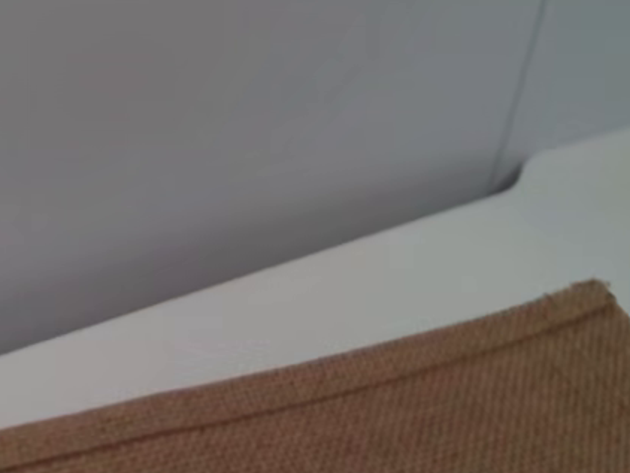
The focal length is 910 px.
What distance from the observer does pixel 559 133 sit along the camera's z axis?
1.829 ft

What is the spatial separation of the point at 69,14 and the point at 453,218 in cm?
24.5

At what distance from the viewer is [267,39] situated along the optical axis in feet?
1.247

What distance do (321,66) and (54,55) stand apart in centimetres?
12.6

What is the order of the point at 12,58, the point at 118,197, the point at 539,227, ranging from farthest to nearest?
the point at 539,227 > the point at 118,197 > the point at 12,58

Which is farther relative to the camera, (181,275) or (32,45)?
(181,275)

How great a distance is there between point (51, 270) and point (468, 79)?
0.231 m

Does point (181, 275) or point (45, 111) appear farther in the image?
point (181, 275)

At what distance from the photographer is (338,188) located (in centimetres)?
47.0

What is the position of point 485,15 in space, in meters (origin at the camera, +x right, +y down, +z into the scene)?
(0.084, -0.109, 0.456)

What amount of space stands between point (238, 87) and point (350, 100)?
0.065 metres

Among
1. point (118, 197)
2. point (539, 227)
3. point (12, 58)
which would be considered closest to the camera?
point (12, 58)

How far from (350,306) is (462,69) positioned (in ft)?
0.449

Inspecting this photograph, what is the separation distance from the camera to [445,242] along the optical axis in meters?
0.475

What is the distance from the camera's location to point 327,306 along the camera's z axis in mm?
424

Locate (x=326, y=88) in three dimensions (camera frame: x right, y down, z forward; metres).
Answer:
(0.005, -0.068, 0.417)

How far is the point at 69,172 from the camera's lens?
36.6cm

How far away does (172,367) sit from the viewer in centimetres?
38.2

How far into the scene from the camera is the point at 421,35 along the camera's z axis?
43.3 cm

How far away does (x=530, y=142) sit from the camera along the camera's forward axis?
21.38 inches

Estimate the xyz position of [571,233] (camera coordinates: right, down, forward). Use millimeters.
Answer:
(135, -2, 494)

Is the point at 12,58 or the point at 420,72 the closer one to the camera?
the point at 12,58

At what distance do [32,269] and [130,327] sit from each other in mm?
49
